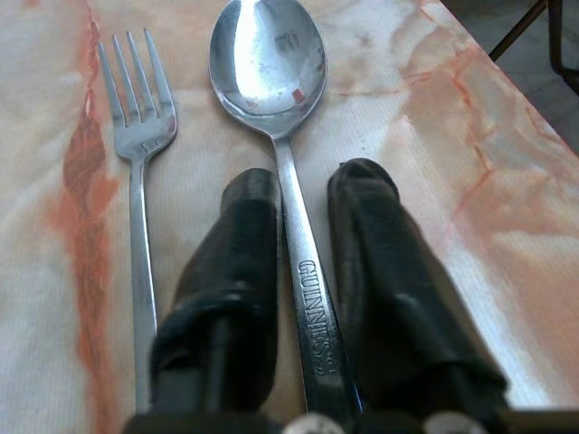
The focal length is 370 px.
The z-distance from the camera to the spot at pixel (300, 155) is 11.7 cm.
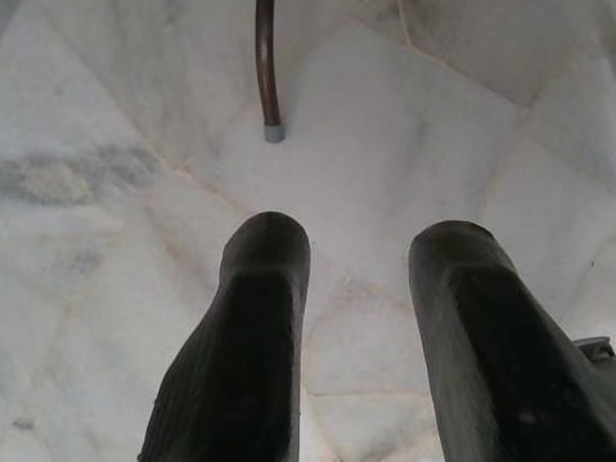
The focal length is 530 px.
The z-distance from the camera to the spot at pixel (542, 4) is 62.3 cm.
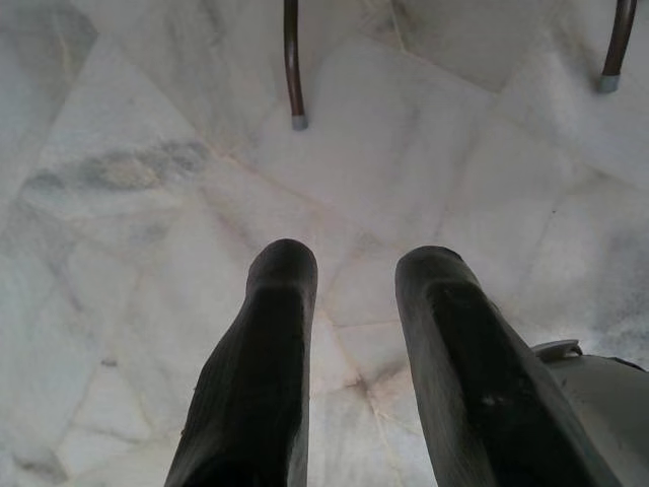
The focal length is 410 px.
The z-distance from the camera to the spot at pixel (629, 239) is 59.7 cm.
